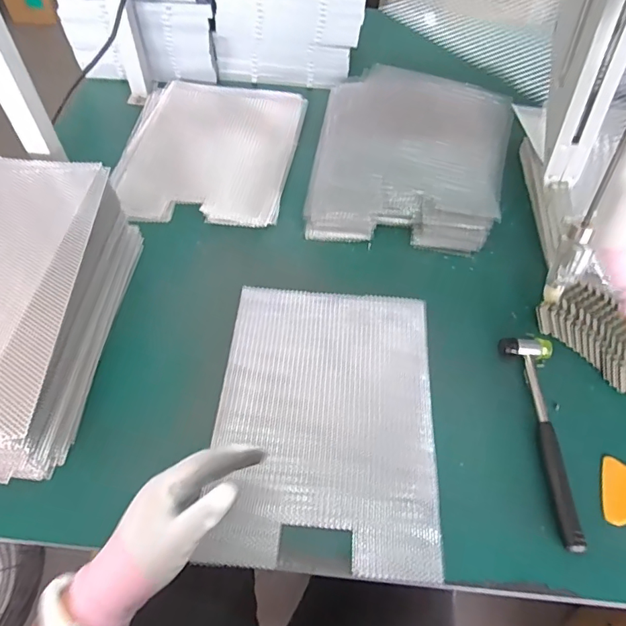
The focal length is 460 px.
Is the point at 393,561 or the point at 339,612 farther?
the point at 339,612

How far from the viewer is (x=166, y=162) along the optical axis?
73.3cm

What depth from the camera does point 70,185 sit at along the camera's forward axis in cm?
53.8

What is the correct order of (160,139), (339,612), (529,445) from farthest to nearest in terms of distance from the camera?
(160,139) > (339,612) > (529,445)

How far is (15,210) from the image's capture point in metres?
0.504

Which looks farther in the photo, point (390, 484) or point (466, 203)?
point (466, 203)

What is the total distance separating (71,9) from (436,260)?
745 millimetres

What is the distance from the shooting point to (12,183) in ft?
1.731

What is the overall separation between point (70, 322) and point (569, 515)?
1.902ft

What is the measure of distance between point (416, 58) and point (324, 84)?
0.587 ft

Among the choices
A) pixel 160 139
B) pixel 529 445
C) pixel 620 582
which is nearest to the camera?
pixel 620 582

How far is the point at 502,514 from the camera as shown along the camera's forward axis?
0.500 m

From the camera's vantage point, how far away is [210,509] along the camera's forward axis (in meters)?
0.347

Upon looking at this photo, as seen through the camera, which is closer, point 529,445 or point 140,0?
point 529,445

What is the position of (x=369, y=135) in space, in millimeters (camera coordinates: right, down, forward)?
(91, -288, 744)

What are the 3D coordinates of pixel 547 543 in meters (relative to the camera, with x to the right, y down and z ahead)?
(0.244, 0.239, 0.477)

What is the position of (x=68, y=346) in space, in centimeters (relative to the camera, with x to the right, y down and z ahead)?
(-27.1, 3.7, 50.9)

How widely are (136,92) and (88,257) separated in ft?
1.485

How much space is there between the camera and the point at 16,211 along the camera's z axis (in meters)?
0.504

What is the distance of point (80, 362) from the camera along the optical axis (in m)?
0.531

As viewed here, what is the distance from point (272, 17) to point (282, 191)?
326 mm

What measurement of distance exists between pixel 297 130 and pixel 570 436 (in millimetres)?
634

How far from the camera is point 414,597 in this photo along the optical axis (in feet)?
1.939
